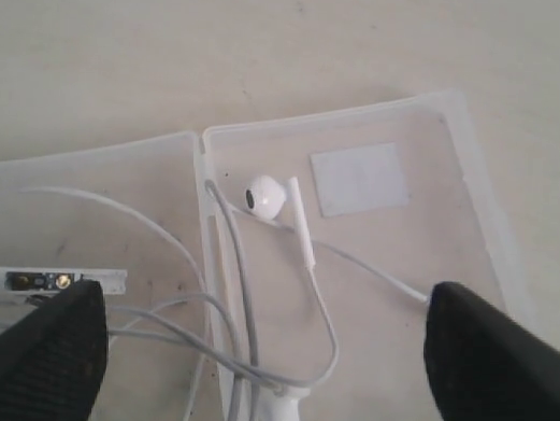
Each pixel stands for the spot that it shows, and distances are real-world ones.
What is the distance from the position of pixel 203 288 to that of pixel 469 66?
0.432ft

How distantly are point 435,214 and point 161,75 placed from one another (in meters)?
0.117

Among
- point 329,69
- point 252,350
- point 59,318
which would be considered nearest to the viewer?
point 59,318

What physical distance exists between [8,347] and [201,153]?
0.386 ft

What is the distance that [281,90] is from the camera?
0.205 metres

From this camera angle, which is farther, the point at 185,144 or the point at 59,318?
the point at 185,144

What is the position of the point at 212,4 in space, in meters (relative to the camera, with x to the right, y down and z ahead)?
(-0.028, -0.086, 0.217)

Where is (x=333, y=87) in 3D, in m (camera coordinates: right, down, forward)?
(0.021, -0.048, 0.205)

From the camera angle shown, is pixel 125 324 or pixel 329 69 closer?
pixel 125 324

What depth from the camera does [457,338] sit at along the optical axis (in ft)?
0.350

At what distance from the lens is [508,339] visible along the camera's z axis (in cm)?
9.4

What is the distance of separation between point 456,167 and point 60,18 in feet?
0.559

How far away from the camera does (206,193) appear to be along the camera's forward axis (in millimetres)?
191

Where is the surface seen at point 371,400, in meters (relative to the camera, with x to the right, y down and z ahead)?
(0.029, 0.059, 0.174)

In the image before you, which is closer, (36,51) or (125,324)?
(125,324)

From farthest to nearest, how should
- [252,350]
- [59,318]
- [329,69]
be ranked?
1. [329,69]
2. [252,350]
3. [59,318]

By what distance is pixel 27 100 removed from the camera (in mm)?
206

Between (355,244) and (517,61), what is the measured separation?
98 millimetres

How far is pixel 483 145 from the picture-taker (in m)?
0.197

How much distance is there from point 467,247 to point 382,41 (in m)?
0.087

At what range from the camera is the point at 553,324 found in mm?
179

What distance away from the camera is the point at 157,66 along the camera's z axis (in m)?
0.209

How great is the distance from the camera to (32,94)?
0.206 m
